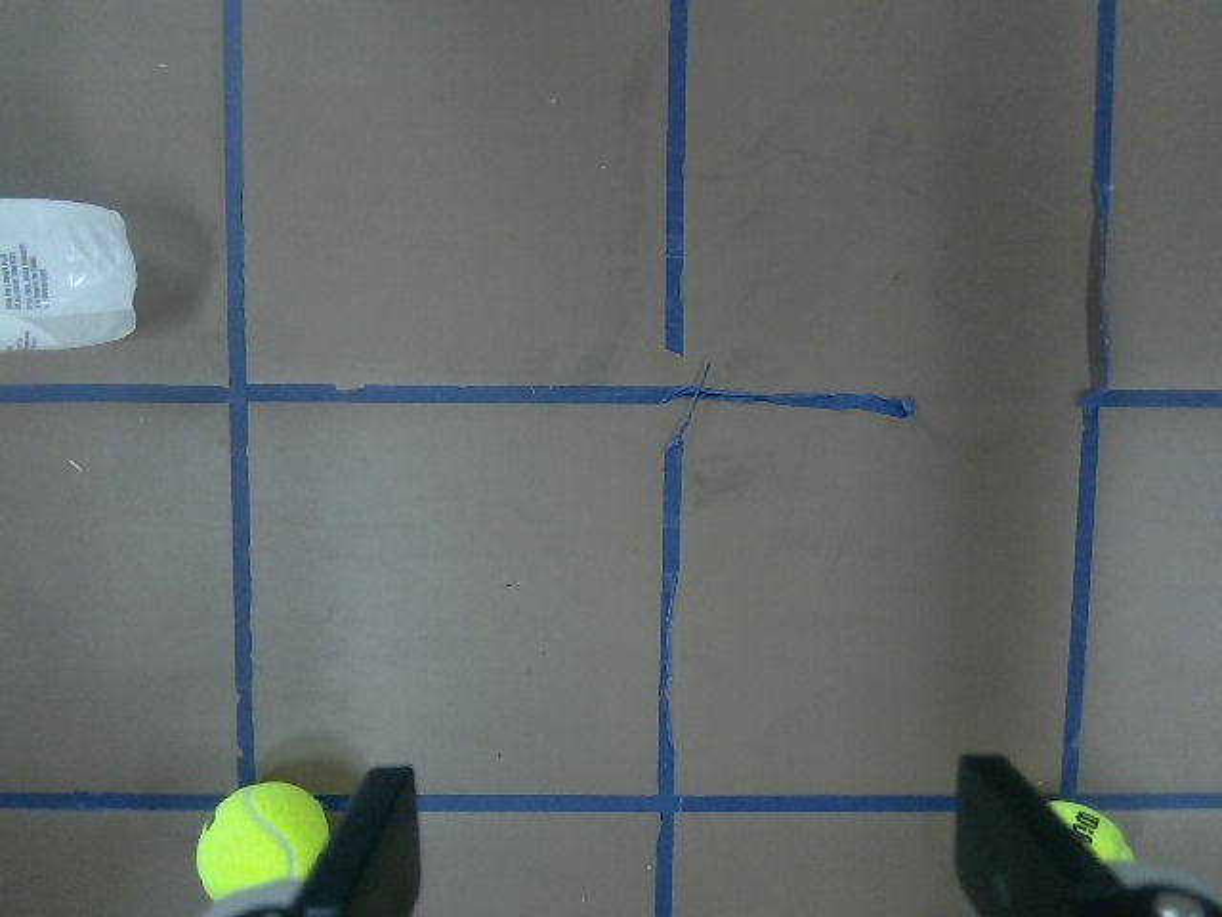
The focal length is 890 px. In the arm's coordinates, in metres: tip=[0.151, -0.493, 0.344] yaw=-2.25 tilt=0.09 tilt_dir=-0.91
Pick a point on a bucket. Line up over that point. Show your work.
Bucket: pixel (67, 279)
Spot straight below the gripper: (629, 552)
Gap right in the image ≈ -0.268 m
Gap up in the image ≈ 0.145 m
Image right, in the arm's axes = (cos(yaw), sin(yaw)) = (cos(-2.25), sin(-2.25)) = (-0.628, -0.778)
Image up, in the arm's axes = (-sin(yaw), cos(yaw)) = (0.778, -0.628)
Move = gap right × image right + gap up × image up = -0.268 × (-0.628, -0.778) + 0.145 × (0.778, -0.628) = (0.281, 0.117) m
Goal = tip + move = (0.151, -0.493) + (0.281, 0.117) = (0.432, -0.376) m
Length of the move = √(0.281² + 0.117²) = 0.304 m
Lined up before the move (within 0.02 m)? 0.304 ≥ 0.02, so no
